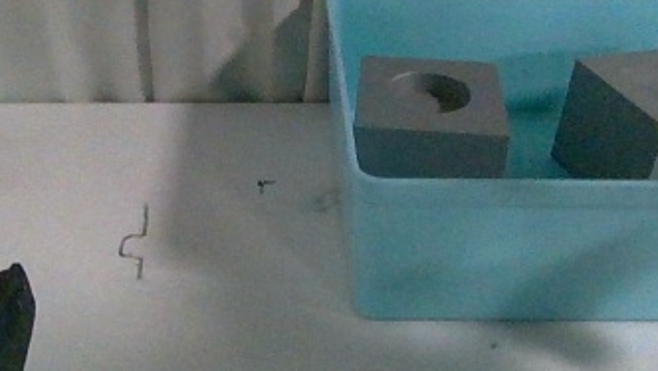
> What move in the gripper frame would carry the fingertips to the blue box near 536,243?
12.9 centimetres right, 18.9 centimetres down, 23.5 centimetres forward
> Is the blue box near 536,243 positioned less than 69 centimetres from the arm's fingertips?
yep
